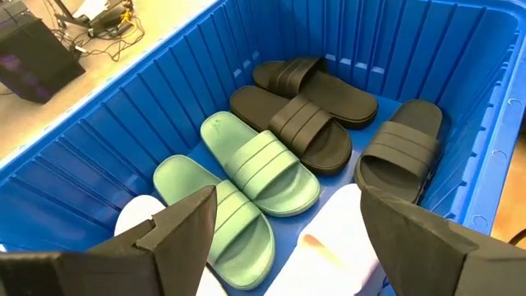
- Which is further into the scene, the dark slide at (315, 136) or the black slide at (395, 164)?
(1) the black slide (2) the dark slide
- (2)
